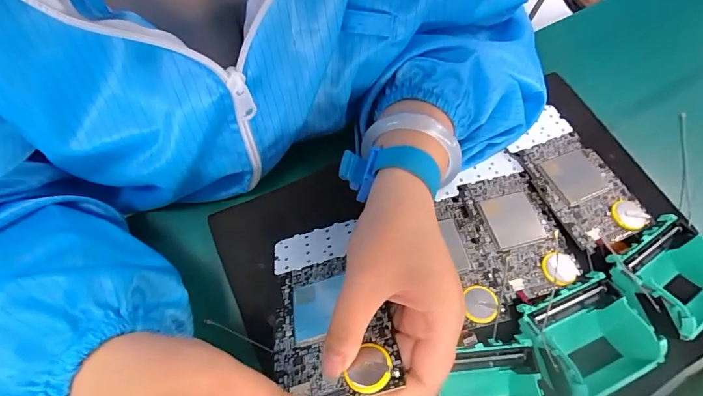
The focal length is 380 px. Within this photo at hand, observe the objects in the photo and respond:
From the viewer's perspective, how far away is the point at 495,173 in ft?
1.006

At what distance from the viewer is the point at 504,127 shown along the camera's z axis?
0.285 metres

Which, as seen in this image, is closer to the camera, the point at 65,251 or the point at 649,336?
the point at 65,251

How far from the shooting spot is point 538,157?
310mm

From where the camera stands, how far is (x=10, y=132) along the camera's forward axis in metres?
0.212

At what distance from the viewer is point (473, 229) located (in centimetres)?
27.8

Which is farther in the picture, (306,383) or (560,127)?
(560,127)

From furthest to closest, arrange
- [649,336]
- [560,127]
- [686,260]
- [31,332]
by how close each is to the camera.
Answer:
[560,127]
[686,260]
[649,336]
[31,332]

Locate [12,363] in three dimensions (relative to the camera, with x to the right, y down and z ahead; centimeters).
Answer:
(-14.4, 7.0, 15.9)

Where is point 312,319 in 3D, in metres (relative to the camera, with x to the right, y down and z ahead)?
(-0.023, 0.071, 0.220)

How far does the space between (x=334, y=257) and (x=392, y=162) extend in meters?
0.076

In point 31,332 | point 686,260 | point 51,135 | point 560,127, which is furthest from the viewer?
point 560,127

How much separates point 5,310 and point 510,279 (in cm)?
28.2

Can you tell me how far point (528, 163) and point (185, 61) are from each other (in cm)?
26.1

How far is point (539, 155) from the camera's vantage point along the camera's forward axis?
0.310m

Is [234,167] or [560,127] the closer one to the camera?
[234,167]

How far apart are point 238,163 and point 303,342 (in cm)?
11.7

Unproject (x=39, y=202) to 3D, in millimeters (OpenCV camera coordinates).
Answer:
(-192, 3, 231)

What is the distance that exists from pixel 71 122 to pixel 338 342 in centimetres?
18.0

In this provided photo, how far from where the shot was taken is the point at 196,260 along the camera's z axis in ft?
0.953

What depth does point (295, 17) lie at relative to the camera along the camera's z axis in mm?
205

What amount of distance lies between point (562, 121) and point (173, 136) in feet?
1.012

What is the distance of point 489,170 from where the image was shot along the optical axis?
30.9cm
